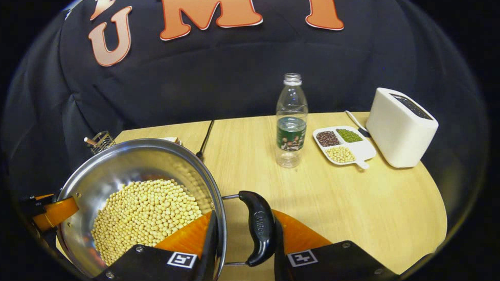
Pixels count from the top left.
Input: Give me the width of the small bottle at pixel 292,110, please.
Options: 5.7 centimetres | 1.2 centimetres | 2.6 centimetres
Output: 5.7 centimetres
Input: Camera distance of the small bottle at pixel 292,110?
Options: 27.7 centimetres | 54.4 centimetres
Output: 27.7 centimetres
